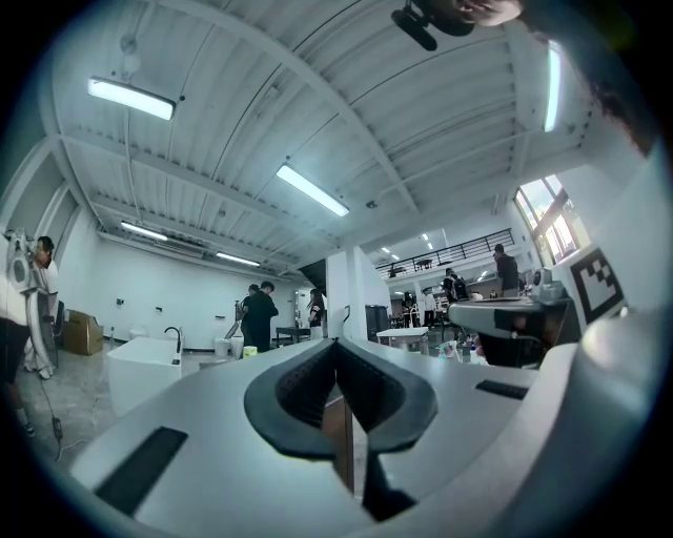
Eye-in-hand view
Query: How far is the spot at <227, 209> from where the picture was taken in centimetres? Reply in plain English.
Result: 242 centimeters, roughly.
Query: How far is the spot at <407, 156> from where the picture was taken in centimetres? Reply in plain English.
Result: 166 centimeters, roughly.
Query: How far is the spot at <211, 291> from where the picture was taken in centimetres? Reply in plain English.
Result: 383 centimeters, roughly.
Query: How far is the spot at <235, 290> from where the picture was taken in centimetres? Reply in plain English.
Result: 435 centimeters, roughly.
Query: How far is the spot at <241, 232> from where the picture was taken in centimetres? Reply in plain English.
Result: 316 centimeters, roughly.
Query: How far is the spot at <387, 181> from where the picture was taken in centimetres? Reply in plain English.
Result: 209 centimeters, roughly.
